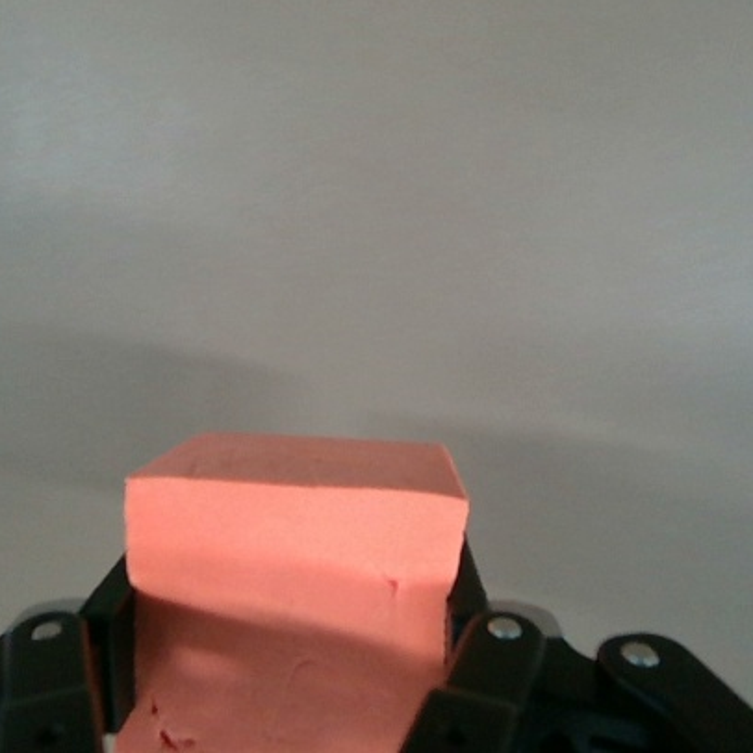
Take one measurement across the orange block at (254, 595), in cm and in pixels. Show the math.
Actual size ≈ 5.5 cm
Edge pixels: (139, 591), (443, 602)
Apparent size = sqrt((443 - 139)^2 + (602 - 591)^2) = 304 px
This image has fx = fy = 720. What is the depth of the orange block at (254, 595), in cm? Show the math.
Depth = focal length * actual size / apparent size = 720 * 5.5 / 304 = 13.0 cm
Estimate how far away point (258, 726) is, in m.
0.13
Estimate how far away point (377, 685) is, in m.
0.13
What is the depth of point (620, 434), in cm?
29.7
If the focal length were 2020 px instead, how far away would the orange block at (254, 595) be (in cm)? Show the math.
Depth = focal length * actual size / apparent size = 2020 * 5.5 / 304 = 36.5 cm
